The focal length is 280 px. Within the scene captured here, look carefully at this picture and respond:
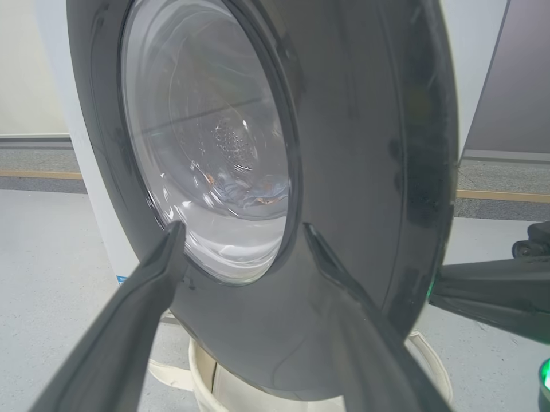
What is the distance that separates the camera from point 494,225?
112.1 centimetres

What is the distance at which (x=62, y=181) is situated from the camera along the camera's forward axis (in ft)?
4.220

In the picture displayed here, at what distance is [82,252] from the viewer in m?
0.902

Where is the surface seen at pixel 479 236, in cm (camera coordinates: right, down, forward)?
(74.0, 10.9, 105.8)

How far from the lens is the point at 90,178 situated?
1.550 ft

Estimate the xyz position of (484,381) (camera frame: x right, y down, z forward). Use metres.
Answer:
(0.426, 0.357, 0.585)

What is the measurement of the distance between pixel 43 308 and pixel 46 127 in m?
1.260

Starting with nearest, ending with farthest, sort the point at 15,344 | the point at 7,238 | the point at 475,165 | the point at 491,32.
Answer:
the point at 491,32 → the point at 15,344 → the point at 7,238 → the point at 475,165

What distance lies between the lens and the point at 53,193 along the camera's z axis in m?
1.296

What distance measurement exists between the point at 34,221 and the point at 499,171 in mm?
1993

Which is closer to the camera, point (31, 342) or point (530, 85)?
point (31, 342)

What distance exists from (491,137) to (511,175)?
0.723ft

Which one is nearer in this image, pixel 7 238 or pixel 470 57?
pixel 470 57

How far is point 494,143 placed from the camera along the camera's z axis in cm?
134.1

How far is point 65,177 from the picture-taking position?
4.174 ft

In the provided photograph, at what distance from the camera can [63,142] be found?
1.473 m

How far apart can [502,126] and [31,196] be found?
225.4cm
